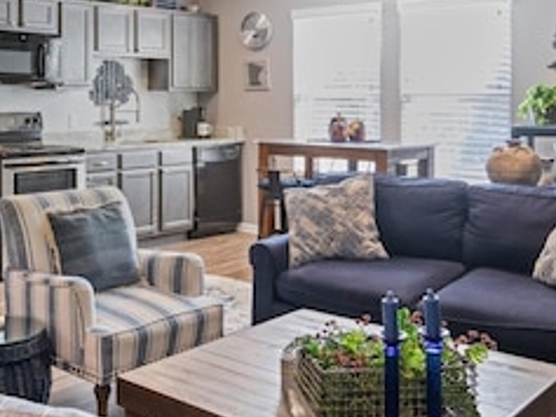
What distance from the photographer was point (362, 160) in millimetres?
5670

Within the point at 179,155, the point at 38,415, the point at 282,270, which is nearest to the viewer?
the point at 38,415

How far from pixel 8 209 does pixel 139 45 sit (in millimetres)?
3754

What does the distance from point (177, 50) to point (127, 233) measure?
3884mm

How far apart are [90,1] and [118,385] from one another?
15.0 feet

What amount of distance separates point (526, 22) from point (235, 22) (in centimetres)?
275

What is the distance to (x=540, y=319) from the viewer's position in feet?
10.6

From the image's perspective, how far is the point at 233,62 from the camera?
7460 millimetres

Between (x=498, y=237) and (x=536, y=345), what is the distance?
0.77 m

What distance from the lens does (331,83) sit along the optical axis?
6817 millimetres

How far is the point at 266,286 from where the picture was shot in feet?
12.8

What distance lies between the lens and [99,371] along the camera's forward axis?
2.94m

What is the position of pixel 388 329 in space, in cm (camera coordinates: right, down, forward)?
(24, 27, 188)

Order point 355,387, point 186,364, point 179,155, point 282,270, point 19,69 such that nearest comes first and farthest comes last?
point 355,387, point 186,364, point 282,270, point 19,69, point 179,155

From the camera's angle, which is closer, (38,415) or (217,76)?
(38,415)

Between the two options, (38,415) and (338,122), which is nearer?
(38,415)

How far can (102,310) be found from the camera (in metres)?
3.15

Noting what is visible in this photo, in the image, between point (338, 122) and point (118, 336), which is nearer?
point (118, 336)

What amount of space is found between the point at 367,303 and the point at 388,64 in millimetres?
3385

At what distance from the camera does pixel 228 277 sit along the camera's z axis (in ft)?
18.8

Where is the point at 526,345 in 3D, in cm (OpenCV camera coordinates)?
(93, 51, 323)

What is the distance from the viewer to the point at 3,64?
5662 mm

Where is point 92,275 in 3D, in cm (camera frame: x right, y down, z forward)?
(-80, 28, 336)
